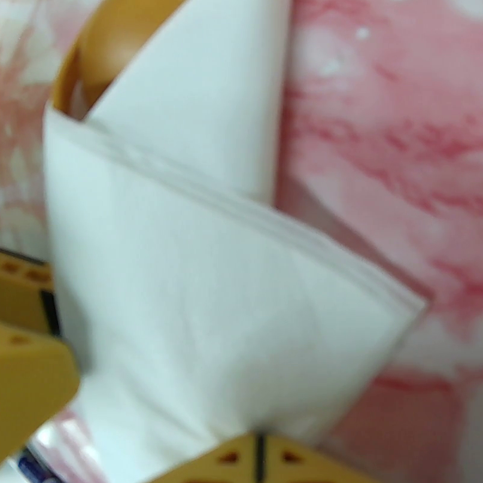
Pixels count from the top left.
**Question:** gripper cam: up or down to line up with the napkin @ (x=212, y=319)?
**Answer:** To face the napkin @ (x=212, y=319) head-on, the arm should shift in its camera frame up.

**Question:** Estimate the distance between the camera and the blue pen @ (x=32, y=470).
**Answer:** The picture puts the blue pen @ (x=32, y=470) at a depth of 22.0 centimetres.

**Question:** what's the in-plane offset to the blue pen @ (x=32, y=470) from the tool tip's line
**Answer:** The horizontal and vertical correction to target the blue pen @ (x=32, y=470) is 17.3 centimetres to the left and 15.3 centimetres down.

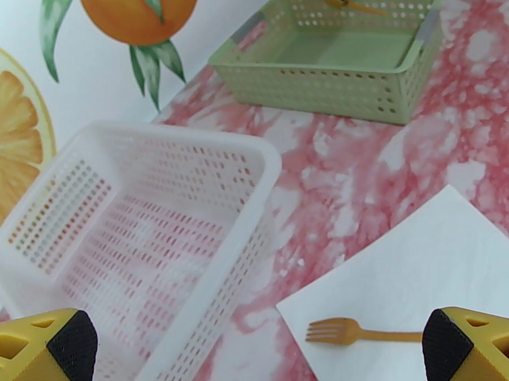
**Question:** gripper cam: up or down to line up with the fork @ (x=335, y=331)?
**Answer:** To face the fork @ (x=335, y=331) head-on, the arm should shift in its camera frame down.

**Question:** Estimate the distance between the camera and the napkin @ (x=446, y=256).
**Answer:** The picture puts the napkin @ (x=446, y=256) at a depth of 29.0 centimetres.

